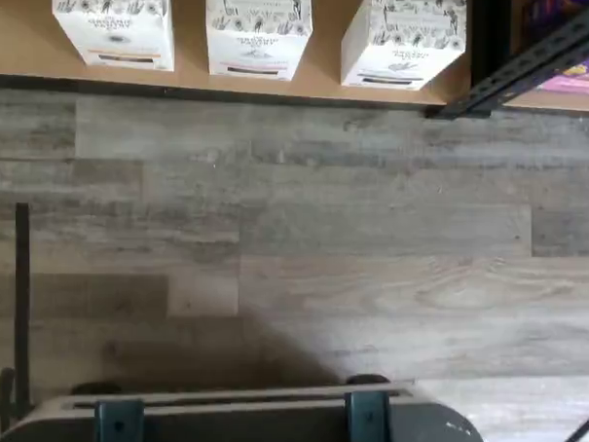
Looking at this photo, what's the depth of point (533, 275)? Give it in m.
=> 0.975
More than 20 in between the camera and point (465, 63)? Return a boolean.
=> true
